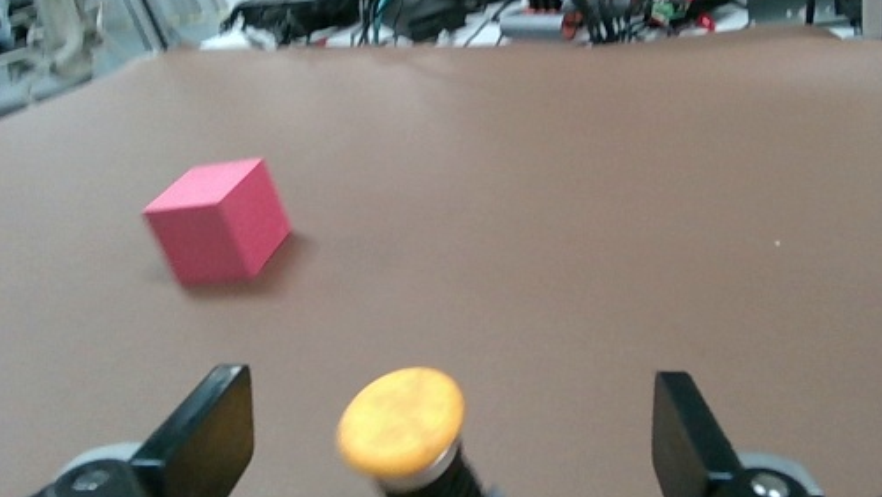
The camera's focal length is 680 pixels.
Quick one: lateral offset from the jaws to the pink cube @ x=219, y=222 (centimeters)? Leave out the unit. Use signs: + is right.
-16.4
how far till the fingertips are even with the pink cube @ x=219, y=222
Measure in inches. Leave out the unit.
10.3
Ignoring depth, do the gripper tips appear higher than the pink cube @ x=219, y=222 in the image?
no
